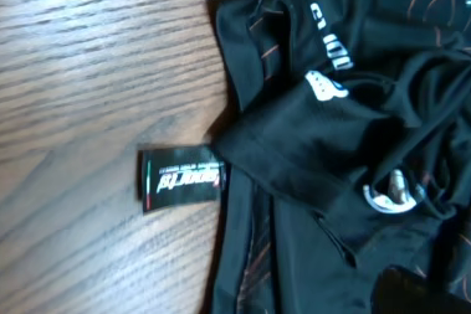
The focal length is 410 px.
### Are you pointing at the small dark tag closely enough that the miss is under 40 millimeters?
yes

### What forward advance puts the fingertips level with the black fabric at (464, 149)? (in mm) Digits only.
137

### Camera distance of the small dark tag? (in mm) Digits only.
189

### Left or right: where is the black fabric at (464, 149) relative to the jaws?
right

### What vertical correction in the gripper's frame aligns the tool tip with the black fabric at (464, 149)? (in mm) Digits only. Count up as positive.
-38

